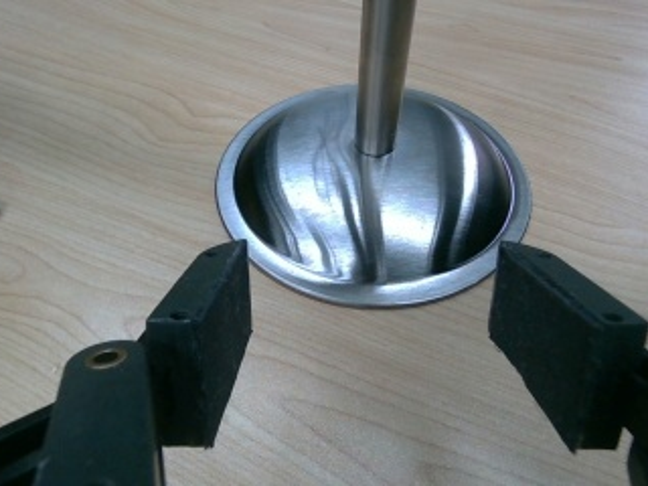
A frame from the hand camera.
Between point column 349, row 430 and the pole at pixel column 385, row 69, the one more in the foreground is point column 349, row 430.
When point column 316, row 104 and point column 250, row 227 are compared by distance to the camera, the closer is point column 250, row 227.
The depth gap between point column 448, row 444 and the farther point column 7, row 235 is 57 mm.
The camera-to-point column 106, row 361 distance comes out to 67 mm.
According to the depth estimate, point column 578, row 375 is 72 mm from the camera.
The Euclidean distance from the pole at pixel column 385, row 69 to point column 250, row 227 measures 83 mm.
